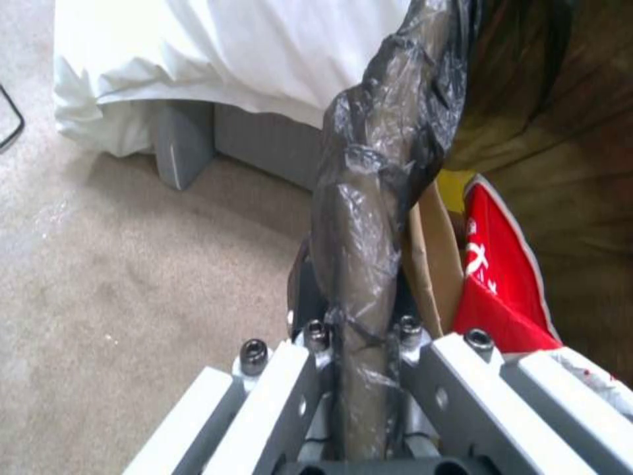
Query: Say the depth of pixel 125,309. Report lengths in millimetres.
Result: roughly 460 mm
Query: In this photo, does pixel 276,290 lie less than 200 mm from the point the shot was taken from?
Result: nope
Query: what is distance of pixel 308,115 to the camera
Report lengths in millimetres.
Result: roughly 486 mm
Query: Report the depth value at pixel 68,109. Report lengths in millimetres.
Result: roughly 521 mm
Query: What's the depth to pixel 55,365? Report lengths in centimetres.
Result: roughly 40.4 cm
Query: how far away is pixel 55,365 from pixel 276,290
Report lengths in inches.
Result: roughly 11.9 in
